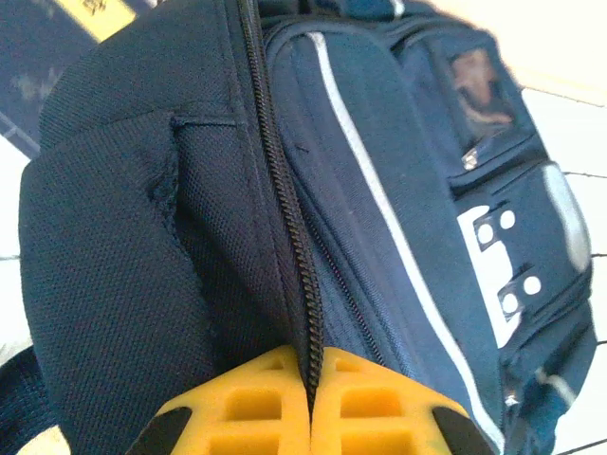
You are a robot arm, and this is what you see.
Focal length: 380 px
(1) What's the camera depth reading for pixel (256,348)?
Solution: About 9.0 centimeters
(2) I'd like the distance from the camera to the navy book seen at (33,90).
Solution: About 22.9 centimeters
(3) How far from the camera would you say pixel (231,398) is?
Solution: About 6.9 centimeters
